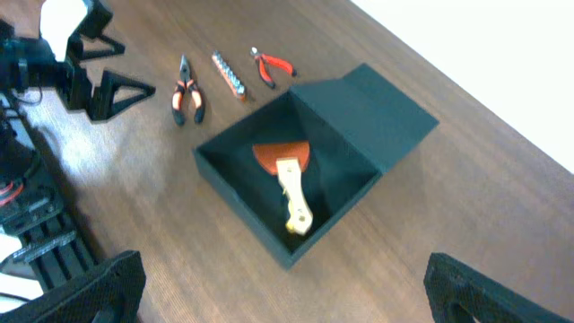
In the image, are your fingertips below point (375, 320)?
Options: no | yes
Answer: no
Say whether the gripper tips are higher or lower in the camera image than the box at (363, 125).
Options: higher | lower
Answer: lower
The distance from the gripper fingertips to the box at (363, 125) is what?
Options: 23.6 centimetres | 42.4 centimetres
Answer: 42.4 centimetres
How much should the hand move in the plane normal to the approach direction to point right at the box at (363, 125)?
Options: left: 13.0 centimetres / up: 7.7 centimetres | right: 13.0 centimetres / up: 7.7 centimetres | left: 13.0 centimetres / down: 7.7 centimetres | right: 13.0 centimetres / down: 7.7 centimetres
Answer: right: 13.0 centimetres / down: 7.7 centimetres
